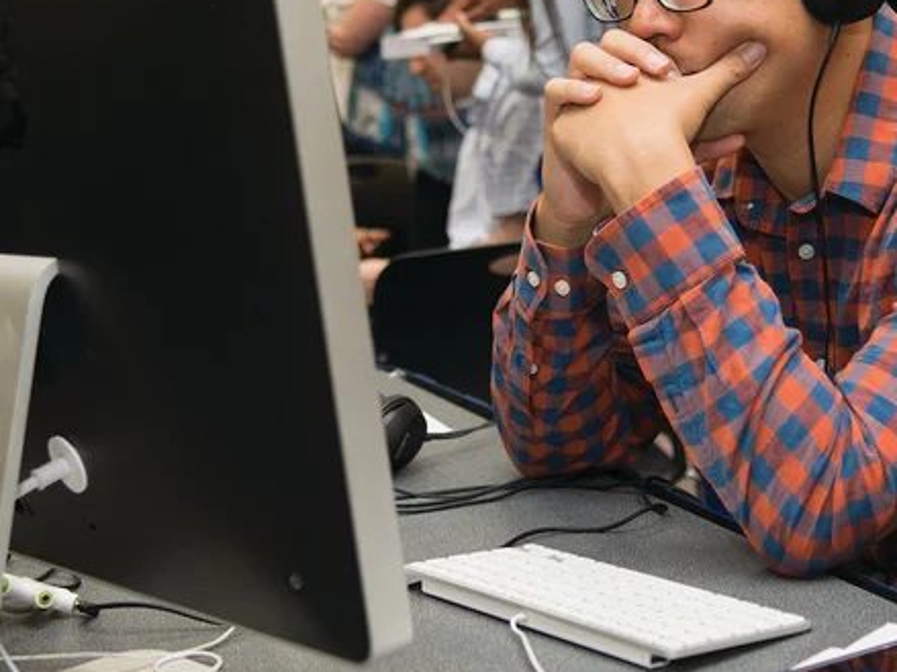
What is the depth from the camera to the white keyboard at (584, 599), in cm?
106.1
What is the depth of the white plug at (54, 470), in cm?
95.5
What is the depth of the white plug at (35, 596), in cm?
118.8
